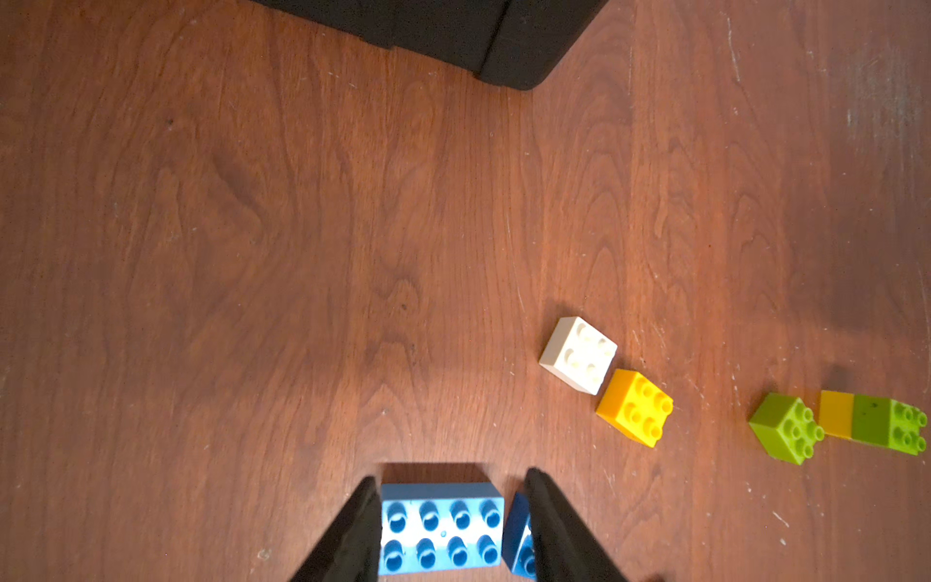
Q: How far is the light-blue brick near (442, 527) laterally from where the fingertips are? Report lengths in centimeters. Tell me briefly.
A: About 0.9 centimeters left.
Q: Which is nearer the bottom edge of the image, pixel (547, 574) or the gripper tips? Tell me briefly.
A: Pixel (547, 574) is closer to the bottom edge than the gripper tips.
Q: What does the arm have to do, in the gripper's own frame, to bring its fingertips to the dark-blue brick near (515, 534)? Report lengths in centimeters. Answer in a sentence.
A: Shift 2.9 centimeters right, 10.0 centimeters down and 3.9 centimeters forward.
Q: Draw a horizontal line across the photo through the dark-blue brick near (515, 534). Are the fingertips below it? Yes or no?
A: No.
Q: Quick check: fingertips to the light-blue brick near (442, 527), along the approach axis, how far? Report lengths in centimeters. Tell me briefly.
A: About 3.1 centimeters.
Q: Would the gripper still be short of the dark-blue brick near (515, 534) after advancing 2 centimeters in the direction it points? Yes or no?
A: yes
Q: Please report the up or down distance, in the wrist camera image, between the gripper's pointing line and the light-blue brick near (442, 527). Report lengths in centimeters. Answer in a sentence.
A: Moving 7.9 centimeters down aligns it.
